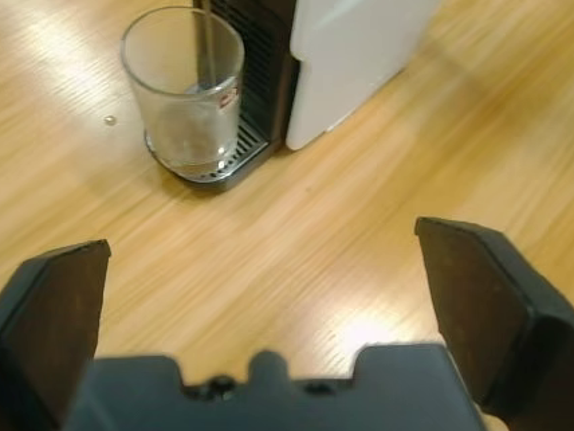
point 97,226 to the machine at 369,3 dist: 24 cm
distant one of point 268,132, the machine at 369,3: point 268,132
nearer to lens (point 525,192 / point 97,226): point 97,226
nearest to cam (point 365,112|point 204,224): point 204,224
est. distance point 204,224 to point 369,179: 15 cm
depth at point 369,179: 36 cm
